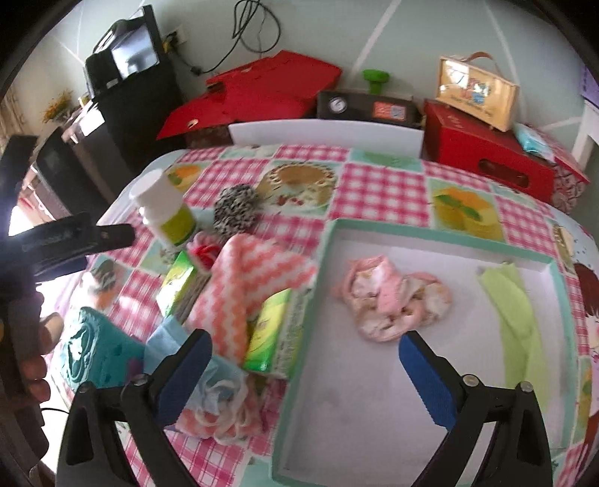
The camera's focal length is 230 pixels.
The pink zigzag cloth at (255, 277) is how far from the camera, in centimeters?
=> 20.9cm
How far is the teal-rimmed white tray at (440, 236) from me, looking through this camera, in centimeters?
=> 19.9cm
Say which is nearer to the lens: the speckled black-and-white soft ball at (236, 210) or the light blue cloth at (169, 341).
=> the light blue cloth
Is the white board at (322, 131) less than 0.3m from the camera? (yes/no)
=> no
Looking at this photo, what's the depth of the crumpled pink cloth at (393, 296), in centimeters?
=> 16.1cm
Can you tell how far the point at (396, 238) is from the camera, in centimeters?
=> 21.6cm
